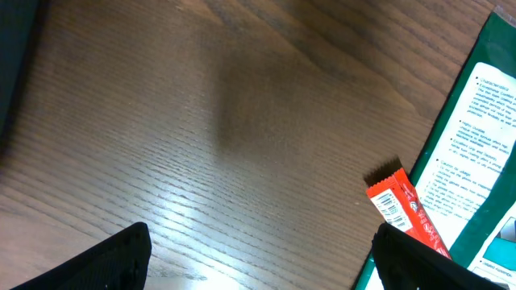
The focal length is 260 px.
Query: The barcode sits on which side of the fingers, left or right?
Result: Right.
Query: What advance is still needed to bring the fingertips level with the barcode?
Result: About 8.3 centimetres.
